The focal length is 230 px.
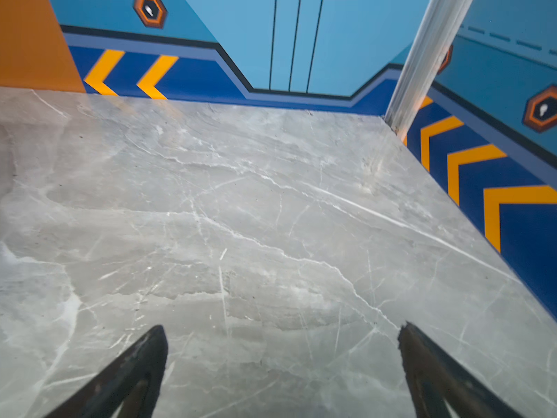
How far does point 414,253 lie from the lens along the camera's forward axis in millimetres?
228

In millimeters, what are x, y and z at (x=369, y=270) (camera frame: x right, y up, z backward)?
(81, -51, -209)

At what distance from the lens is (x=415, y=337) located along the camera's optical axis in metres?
0.08

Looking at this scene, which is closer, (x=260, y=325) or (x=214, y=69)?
(x=260, y=325)

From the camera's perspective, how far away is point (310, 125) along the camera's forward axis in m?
0.39

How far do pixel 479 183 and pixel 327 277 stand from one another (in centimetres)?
29.0

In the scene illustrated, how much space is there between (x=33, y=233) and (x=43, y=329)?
87 millimetres

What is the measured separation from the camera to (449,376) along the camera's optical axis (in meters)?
0.07

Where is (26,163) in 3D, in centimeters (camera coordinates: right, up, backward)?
(-26.9, 4.6, -25.6)

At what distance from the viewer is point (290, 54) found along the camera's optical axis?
40.6 centimetres

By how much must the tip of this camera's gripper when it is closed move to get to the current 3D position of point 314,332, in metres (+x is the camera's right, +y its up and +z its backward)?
(0.024, -0.035, -0.074)

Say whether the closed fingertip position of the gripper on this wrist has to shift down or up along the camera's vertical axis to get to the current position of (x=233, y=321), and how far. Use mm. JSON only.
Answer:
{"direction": "down", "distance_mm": 27}

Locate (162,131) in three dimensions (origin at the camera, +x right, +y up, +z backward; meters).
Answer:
(-0.161, 0.101, -0.328)

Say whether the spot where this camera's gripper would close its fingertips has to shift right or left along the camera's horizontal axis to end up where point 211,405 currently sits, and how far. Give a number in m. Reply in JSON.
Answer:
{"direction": "left", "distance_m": 0.040}

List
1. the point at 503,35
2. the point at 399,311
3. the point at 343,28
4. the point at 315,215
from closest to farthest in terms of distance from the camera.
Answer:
the point at 399,311 < the point at 315,215 < the point at 503,35 < the point at 343,28

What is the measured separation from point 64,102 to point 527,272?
2.164ft

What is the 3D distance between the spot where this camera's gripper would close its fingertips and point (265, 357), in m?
0.07

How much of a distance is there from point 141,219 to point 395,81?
1.615 feet

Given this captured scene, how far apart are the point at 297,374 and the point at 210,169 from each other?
21.6 cm

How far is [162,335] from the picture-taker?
3.69 inches

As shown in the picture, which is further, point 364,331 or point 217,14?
point 217,14

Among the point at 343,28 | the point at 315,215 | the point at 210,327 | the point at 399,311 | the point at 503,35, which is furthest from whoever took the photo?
the point at 343,28

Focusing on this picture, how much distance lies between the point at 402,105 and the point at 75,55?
57.8cm

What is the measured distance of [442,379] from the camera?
6.9 cm

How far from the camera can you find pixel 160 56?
1.283 feet

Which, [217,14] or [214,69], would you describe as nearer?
[217,14]

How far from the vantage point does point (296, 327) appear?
17.1 cm
